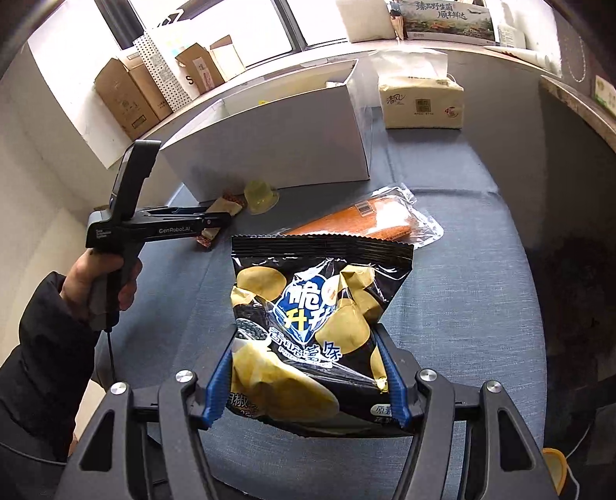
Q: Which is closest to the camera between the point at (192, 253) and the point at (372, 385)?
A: the point at (372, 385)
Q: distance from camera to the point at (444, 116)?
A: 28.4 cm
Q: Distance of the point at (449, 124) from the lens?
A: 29.3 cm
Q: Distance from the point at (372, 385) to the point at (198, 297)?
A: 22.1 cm
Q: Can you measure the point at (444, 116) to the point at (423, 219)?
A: 21.9 cm
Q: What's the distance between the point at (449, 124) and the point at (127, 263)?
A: 46.7 cm
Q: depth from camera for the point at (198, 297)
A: 24.3 cm
